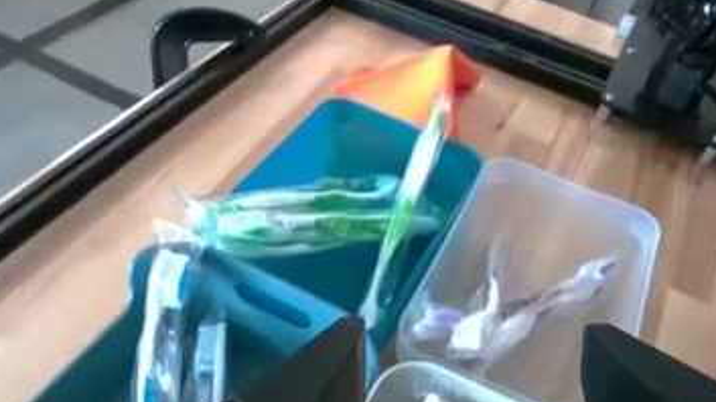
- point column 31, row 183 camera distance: 46.6 centimeters
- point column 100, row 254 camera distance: 44.8 centimeters
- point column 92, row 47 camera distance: 216.8 centimeters
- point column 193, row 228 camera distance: 35.7 centimeters
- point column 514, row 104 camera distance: 63.3 centimeters
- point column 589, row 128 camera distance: 61.8 centimeters
